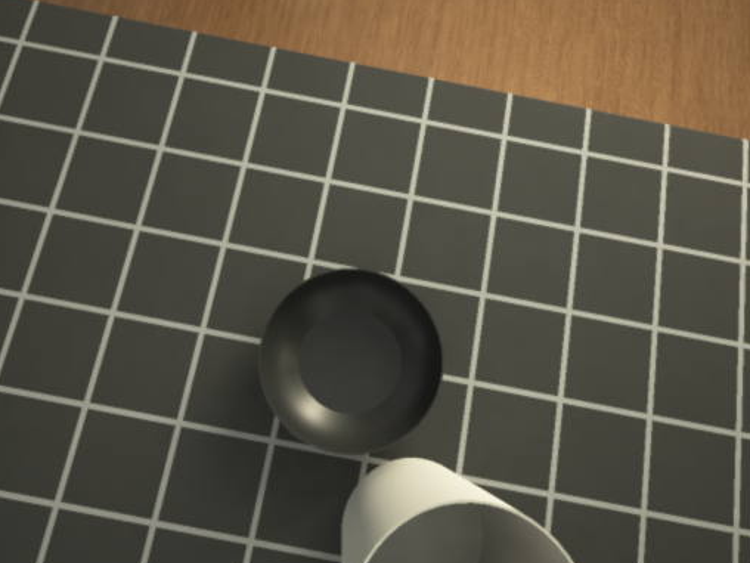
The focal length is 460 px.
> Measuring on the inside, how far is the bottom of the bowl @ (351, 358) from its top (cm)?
2.6 centimetres
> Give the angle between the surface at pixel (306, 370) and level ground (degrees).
2 degrees
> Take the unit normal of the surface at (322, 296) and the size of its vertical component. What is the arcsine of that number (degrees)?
48 degrees
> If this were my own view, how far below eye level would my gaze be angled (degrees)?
76 degrees
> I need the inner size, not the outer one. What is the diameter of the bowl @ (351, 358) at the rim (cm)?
10.7 centimetres
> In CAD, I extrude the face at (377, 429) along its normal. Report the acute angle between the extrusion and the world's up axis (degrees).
44 degrees
